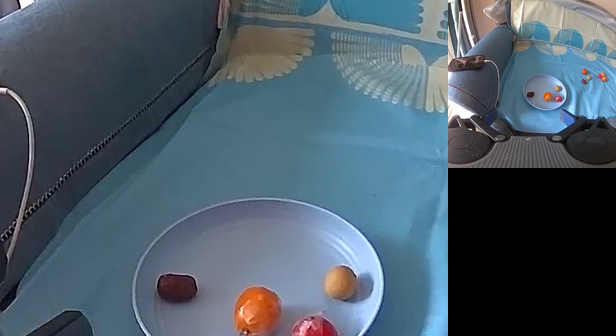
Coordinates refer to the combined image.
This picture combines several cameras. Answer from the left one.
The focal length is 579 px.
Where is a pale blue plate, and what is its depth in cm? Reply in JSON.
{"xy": [207, 238], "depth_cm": 50.2}
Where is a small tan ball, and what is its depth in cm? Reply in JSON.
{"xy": [341, 282], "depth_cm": 44.1}
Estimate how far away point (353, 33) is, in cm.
78.9
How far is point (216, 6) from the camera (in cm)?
79.2
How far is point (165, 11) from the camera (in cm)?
69.1
